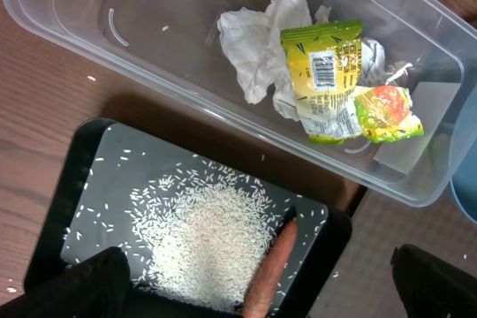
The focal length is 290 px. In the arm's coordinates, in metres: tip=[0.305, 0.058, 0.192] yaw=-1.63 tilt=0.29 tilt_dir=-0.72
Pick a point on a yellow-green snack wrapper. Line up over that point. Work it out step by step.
Yellow-green snack wrapper: at (321, 45)
Going straight down, the gripper lands at: (220, 148)
Offset right in the image ≈ 0.068 m
Offset up in the image ≈ 0.088 m
Image right, in the arm's axes = (cos(yaw), sin(yaw)) = (cos(-1.63), sin(-1.63)) = (-0.059, -0.998)
Image up, in the arm's axes = (-sin(yaw), cos(yaw)) = (0.998, -0.059)
Move = offset right × image right + offset up × image up = 0.068 × (-0.059, -0.998) + 0.088 × (0.998, -0.059) = (0.084, -0.073) m
Target = tip + move = (0.305, 0.058) + (0.084, -0.073) = (0.389, -0.015) m
Length of the move = √(0.084² + (-0.073)²) = 0.111 m
Already lined up (within 0.02 m)? 0.111 ≥ 0.02, so no
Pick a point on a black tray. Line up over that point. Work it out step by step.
Black tray: at (103, 136)
Going straight down, the gripper lands at: (220, 148)
Offset right in the image ≈ -0.109 m
Offset up in the image ≈ 0.014 m
Image right, in the arm's axes = (cos(yaw), sin(yaw)) = (cos(-1.63), sin(-1.63)) = (-0.059, -0.998)
Image up, in the arm's axes = (-sin(yaw), cos(yaw)) = (0.998, -0.059)
Move = offset right × image right + offset up × image up = -0.109 × (-0.059, -0.998) + 0.014 × (0.998, -0.059) = (0.020, 0.108) m
Target = tip + move = (0.305, 0.058) + (0.020, 0.108) = (0.325, 0.166) m
Length of the move = √(0.020² + 0.108²) = 0.110 m
Already lined up (within 0.02 m)? 0.110 ≥ 0.02, so no
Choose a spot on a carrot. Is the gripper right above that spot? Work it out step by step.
Carrot: at (268, 275)
Going straight down, the gripper lands at: (220, 148)
Offset right in the image ≈ 0.048 m
Offset up in the image ≈ -0.137 m
Image right, in the arm's axes = (cos(yaw), sin(yaw)) = (cos(-1.63), sin(-1.63)) = (-0.059, -0.998)
Image up, in the arm's axes = (-sin(yaw), cos(yaw)) = (0.998, -0.059)
Move = offset right × image right + offset up × image up = 0.048 × (-0.059, -0.998) + (-0.137) × (0.998, -0.059) = (-0.140, -0.040) m
Target = tip + move = (0.305, 0.058) + (-0.140, -0.040) = (0.165, 0.018) m
Length of the move = √((-0.140)² + (-0.040)²) = 0.146 m
Lined up (within 0.02 m)? 0.146 ≥ 0.02, so no
